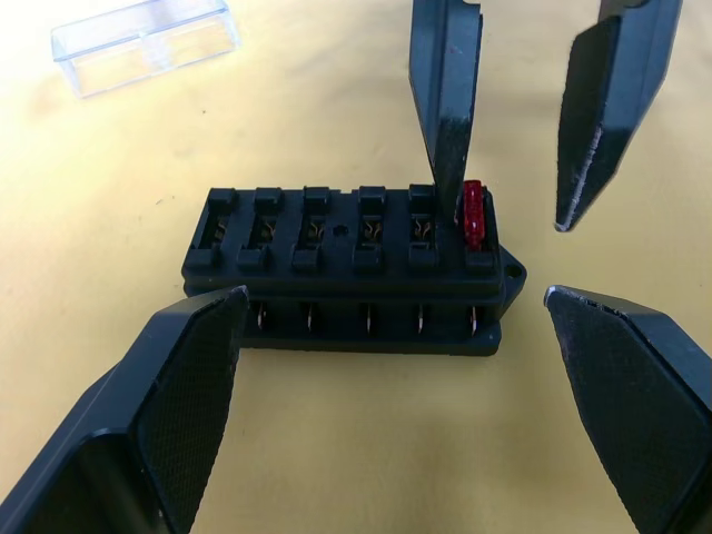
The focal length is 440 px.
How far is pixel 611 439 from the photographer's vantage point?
77mm

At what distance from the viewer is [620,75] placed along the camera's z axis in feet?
0.310

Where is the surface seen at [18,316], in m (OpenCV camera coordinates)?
(-0.120, 0.019, 0.153)

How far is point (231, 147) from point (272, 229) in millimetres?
77

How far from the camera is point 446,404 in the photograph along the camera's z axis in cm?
12.3

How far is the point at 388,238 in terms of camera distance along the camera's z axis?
0.419 feet

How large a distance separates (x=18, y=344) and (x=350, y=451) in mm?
119

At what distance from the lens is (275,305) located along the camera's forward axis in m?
0.132

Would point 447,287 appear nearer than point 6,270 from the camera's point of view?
Yes

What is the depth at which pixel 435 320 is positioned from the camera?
12.9 centimetres

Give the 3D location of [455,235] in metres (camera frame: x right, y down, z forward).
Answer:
(0.028, -0.008, 0.125)

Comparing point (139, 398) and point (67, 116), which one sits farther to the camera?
point (67, 116)

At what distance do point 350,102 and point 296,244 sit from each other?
0.104 metres

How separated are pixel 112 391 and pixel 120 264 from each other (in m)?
0.118

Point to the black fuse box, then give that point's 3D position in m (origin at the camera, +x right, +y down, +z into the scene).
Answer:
[346,268], at (-0.003, 0.001, 0.124)

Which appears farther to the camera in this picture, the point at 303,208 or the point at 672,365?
the point at 303,208

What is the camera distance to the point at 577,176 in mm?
109

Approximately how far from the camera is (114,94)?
22.8 centimetres
